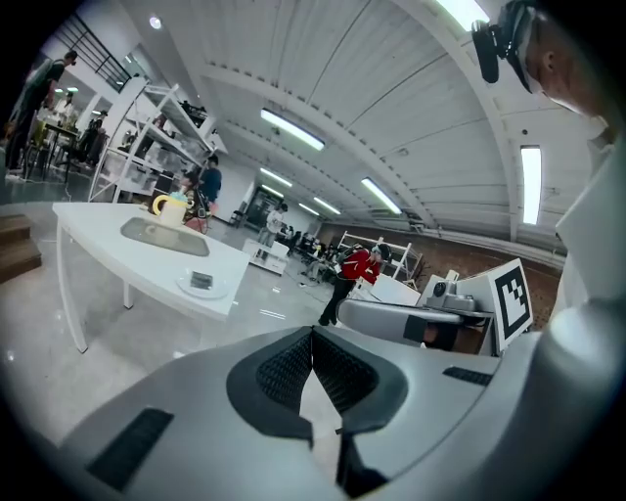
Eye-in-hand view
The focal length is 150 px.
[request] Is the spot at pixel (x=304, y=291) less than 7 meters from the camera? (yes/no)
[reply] Yes
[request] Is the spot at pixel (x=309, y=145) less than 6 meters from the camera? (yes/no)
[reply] Yes
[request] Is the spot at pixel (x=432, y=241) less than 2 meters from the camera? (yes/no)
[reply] No
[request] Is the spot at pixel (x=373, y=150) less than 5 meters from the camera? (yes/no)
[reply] Yes
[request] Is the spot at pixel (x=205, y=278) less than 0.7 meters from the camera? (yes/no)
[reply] Yes
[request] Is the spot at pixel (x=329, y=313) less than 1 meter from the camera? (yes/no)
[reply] No
